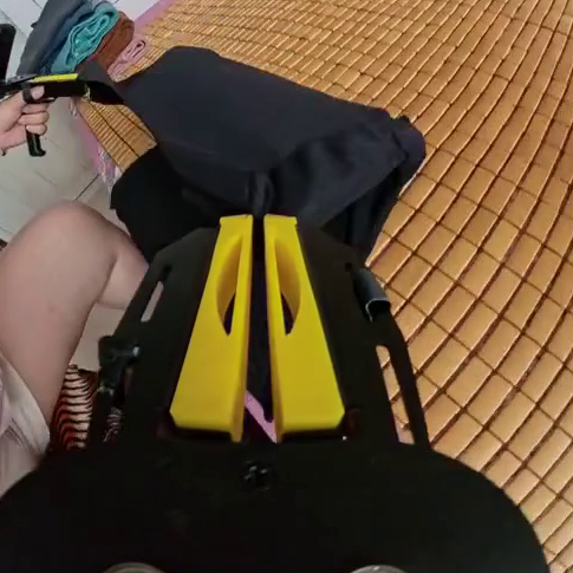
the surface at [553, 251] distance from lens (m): 0.213
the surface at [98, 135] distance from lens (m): 0.511
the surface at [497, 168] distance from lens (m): 0.246
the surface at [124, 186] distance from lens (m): 0.408
